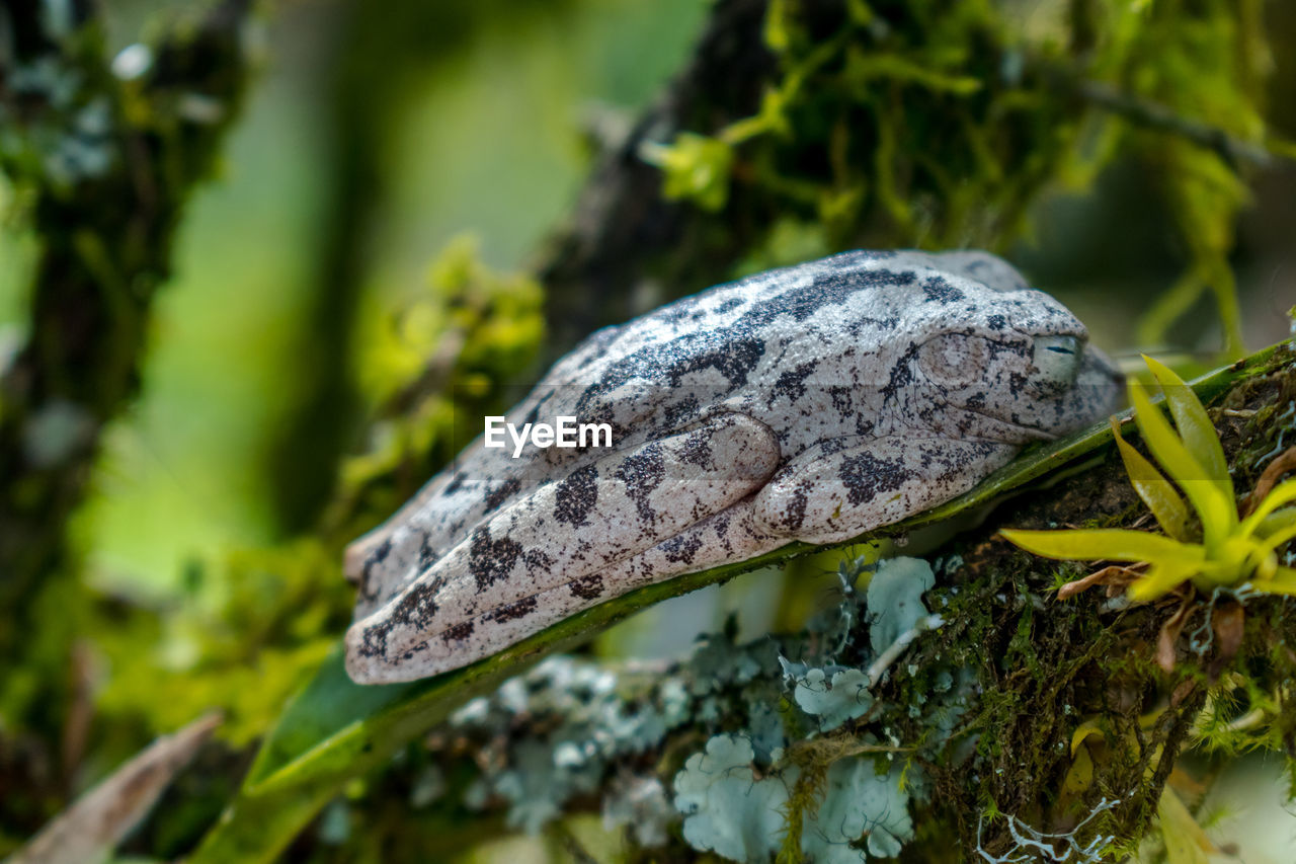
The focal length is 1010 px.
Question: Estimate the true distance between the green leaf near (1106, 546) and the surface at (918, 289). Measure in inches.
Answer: 1.1

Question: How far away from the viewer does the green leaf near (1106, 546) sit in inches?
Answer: 2.7

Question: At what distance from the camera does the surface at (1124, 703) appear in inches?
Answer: 3.1

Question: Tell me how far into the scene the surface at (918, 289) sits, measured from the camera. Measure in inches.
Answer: 3.5

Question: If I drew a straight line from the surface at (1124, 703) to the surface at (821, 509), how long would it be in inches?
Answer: 1.1

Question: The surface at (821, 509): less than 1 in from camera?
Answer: no

